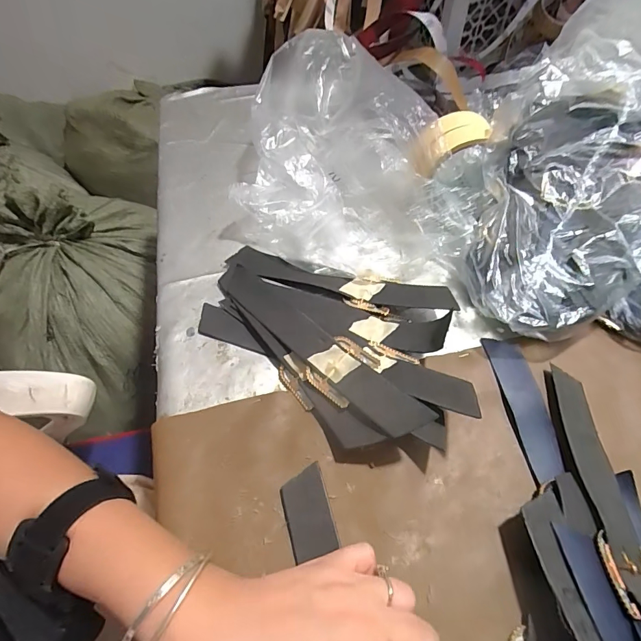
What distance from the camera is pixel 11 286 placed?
749 millimetres

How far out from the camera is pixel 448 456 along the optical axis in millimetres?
305

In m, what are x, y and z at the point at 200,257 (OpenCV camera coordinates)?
(-0.129, -0.068, 0.425)

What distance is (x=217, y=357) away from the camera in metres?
0.354

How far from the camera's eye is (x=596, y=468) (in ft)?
0.958

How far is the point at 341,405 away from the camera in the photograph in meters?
0.306

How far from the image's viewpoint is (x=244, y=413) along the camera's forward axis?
32.2 centimetres

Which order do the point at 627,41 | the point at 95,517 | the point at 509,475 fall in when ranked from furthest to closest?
the point at 627,41, the point at 509,475, the point at 95,517

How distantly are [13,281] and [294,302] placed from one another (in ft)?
2.193

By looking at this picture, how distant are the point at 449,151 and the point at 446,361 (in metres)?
0.208

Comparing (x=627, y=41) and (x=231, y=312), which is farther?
(x=627, y=41)

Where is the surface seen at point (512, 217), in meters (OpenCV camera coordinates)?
(0.175, -0.094, 0.361)

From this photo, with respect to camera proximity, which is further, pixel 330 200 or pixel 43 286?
pixel 43 286

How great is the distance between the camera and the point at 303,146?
43.1 centimetres

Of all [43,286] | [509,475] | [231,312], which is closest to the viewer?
[509,475]

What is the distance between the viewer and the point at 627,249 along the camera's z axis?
33.2 cm

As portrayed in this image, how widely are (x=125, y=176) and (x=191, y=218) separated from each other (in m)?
0.759

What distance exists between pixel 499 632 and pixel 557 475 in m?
0.110

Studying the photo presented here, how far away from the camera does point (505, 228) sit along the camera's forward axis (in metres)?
0.359

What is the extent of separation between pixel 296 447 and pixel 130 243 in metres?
0.671

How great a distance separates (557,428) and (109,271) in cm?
76.6

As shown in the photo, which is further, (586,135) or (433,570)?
(586,135)

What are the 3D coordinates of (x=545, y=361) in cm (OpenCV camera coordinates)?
(19.8, 3.6, 35.0)
